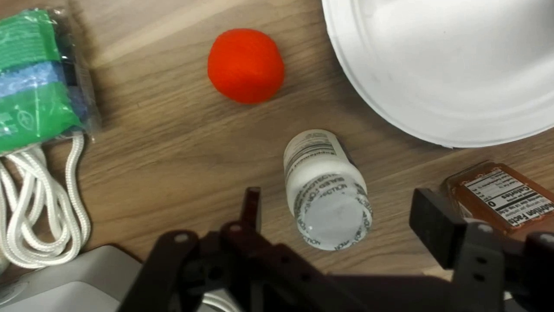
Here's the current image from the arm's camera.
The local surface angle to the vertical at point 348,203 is 87 degrees.
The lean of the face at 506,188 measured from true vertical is 1 degree.
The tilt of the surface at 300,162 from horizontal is 88 degrees.
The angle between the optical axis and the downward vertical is 23 degrees.
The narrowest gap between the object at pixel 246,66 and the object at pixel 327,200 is 3.7 cm.
